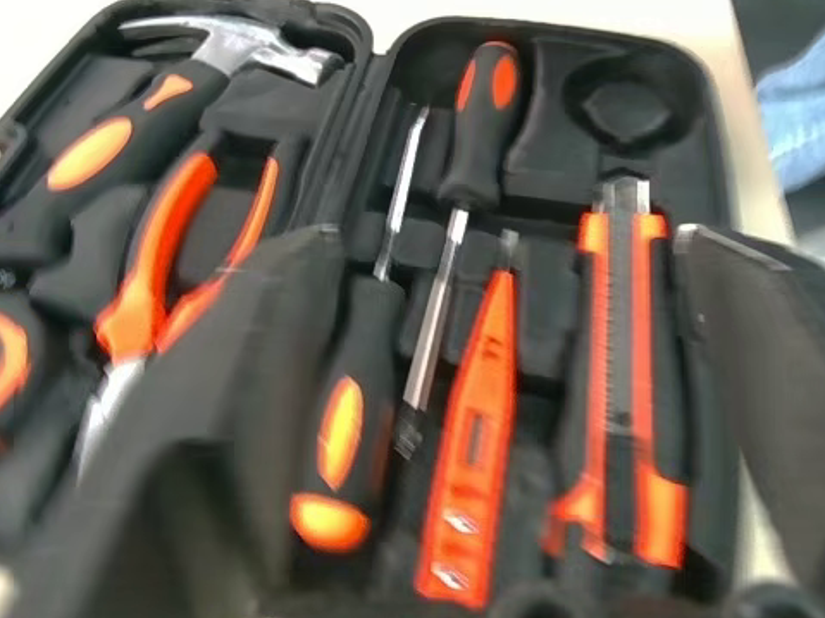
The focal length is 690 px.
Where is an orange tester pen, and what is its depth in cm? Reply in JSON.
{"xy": [472, 462], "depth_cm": 19.7}
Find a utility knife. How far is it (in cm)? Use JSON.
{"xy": [626, 384], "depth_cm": 20.9}
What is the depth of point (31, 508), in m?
0.192
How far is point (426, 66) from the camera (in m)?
0.310
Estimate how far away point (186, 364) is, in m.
0.071
